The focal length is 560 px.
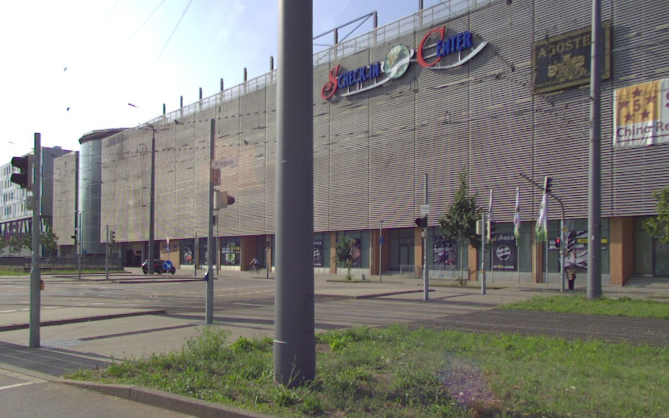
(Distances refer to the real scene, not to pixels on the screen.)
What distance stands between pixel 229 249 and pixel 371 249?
79.2ft

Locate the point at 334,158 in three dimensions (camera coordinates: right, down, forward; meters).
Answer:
(-0.06, -5.06, 58.85)

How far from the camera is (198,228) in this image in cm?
7661

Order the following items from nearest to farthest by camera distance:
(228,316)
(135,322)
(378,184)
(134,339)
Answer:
(134,339), (135,322), (228,316), (378,184)

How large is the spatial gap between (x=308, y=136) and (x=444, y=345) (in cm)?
453

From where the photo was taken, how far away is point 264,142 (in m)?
66.3

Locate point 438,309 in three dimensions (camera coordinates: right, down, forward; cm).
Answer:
(342, 324, 1878)

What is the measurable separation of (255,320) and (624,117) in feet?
112

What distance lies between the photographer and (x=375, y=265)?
54253 mm

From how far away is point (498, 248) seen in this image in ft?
121

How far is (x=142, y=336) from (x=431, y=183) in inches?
1643

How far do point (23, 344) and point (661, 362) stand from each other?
10204 millimetres

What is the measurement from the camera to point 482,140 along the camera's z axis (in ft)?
155

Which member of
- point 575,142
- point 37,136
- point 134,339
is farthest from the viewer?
point 575,142

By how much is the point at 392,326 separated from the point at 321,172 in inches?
1859

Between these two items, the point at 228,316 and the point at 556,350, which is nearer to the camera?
the point at 556,350

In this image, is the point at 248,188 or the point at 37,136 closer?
the point at 37,136

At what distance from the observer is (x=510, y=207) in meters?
44.6

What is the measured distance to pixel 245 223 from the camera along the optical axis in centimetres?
6910

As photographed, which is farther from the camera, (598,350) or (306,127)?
(598,350)

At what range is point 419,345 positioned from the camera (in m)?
9.89

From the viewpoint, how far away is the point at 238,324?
12215 mm

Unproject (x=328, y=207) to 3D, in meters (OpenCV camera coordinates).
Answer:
(-0.74, -0.15, 58.58)
